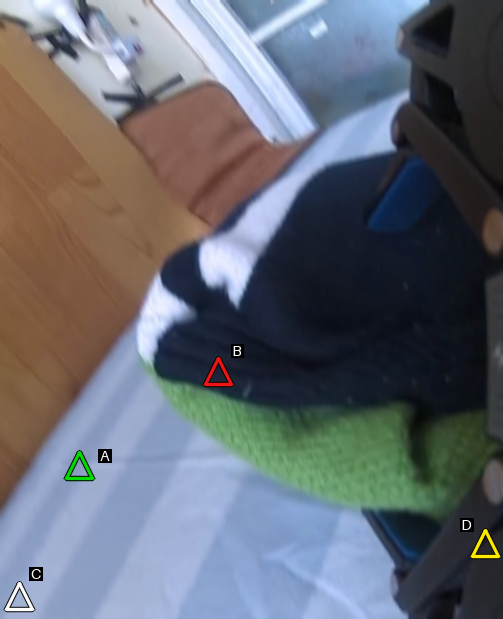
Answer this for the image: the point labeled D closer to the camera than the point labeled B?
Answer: Yes.
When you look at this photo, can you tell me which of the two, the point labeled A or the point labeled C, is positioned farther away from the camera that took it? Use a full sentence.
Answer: In this photo, of the point labeled A and the point labeled C, the more distant one is the point labeled A.
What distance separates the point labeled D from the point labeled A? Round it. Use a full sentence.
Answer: The distance separating the point labeled D and the point labeled A is roughly 35 cm.
